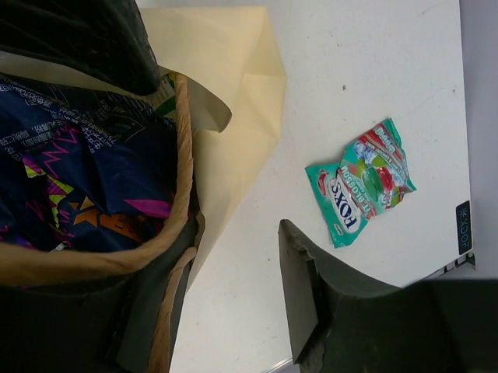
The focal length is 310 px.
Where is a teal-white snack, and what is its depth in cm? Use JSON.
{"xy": [362, 180], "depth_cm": 44.1}
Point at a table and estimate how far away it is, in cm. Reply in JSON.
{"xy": [436, 268], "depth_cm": 57.8}
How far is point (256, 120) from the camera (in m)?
0.226
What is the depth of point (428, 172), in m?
0.509
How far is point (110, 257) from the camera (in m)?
0.088
